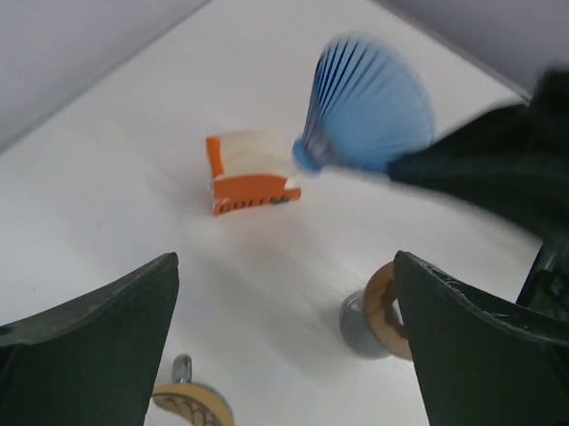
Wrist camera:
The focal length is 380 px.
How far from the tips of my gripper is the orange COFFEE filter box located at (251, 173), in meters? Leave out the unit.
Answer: 0.284
